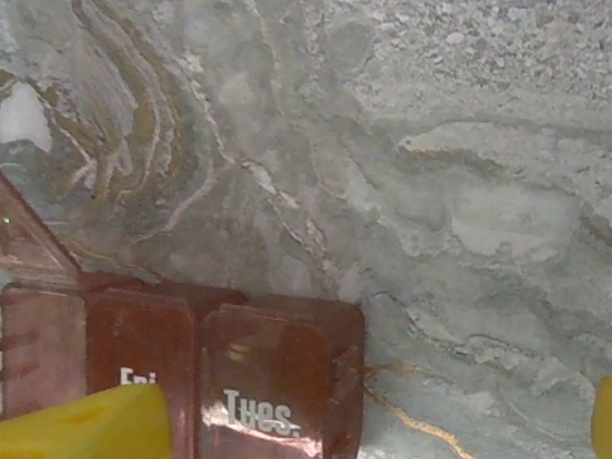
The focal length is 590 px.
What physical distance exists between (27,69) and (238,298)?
0.298ft

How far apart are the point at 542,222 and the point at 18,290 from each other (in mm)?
117

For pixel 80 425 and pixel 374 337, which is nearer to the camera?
pixel 80 425

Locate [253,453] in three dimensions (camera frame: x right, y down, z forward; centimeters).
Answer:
(-1.0, 4.3, 11.7)

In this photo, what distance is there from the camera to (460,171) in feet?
0.381

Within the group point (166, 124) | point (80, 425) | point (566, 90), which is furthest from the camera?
point (166, 124)

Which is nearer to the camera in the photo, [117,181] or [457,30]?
[457,30]

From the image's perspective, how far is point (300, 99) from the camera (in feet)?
0.428

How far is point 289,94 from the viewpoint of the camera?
13.2cm

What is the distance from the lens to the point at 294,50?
0.130 metres

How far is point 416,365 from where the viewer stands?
0.124 metres

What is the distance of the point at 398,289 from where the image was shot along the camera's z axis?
0.409 feet

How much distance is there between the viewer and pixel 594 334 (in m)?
0.108

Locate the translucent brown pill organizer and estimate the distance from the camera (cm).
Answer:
(276, 404), 11.3 cm

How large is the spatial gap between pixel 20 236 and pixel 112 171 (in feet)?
0.114

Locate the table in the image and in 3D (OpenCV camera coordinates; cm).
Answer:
(524,126), at (4.3, -2.0, 11.0)

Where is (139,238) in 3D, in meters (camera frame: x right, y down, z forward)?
(-0.042, 0.002, 0.154)

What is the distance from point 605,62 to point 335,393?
0.264 ft

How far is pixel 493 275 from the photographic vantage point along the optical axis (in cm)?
11.5
